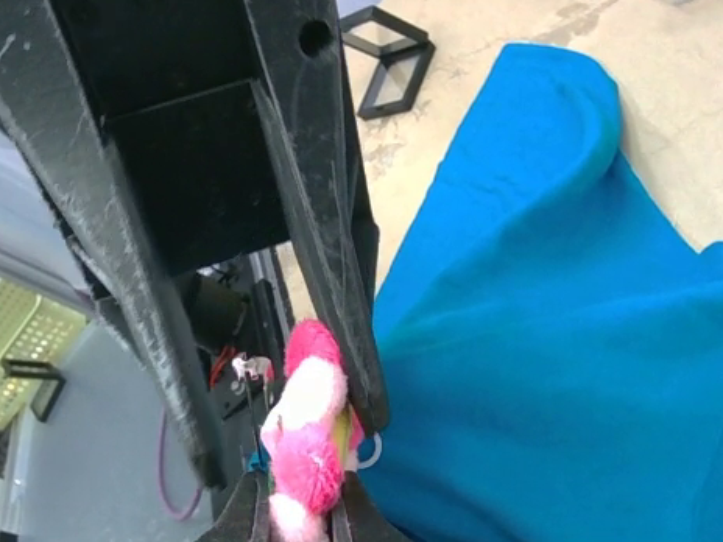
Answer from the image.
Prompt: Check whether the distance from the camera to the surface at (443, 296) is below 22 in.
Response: yes

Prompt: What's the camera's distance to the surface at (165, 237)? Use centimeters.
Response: The surface at (165, 237) sits about 18.4 cm away.

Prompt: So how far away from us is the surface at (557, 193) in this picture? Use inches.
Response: 16.9 in or so.

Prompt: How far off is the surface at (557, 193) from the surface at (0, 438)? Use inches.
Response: About 48.4 in, straight-line.

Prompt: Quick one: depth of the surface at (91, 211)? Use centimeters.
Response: Depth: 13.2 cm.

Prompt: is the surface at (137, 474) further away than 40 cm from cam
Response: yes

